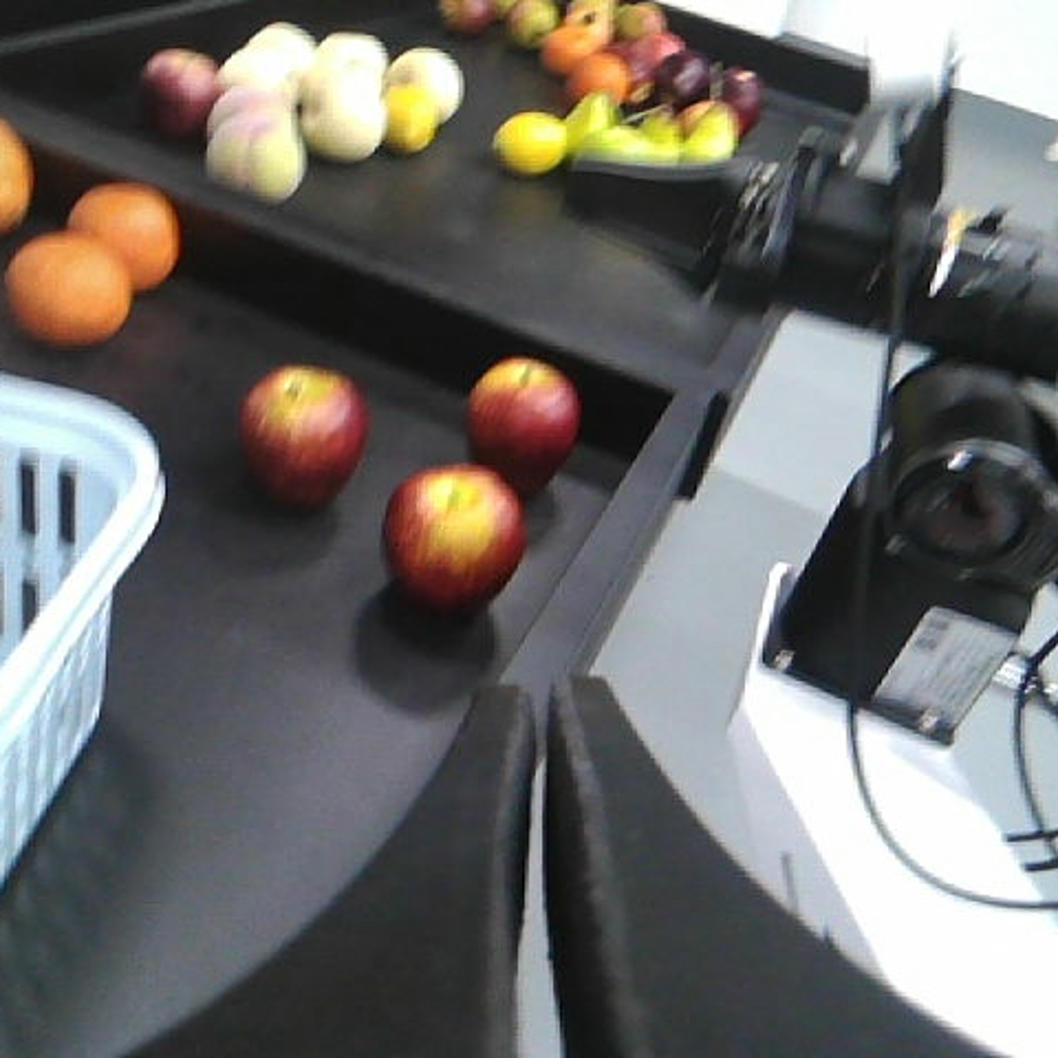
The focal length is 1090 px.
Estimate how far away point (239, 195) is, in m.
0.849
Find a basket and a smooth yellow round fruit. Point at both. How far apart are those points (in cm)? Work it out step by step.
Basket: at (9, 490), depth ≈ 45.6 cm
Smooth yellow round fruit: at (530, 142), depth ≈ 117.1 cm
Difference in the image plane ≈ 42.5 cm
Depth difference = 117.1 - 45.6 = 71.5 cm
Distance = √(difference in the image plane² + depth difference²) = √(42.5² + 71.5²) = 83.2 cm
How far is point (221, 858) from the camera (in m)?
0.474
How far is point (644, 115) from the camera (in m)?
1.287
